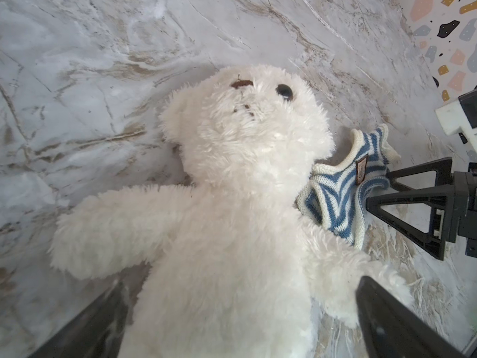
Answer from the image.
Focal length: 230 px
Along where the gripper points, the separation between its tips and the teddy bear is 3.1cm.
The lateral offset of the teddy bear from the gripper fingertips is 0.2cm to the right.
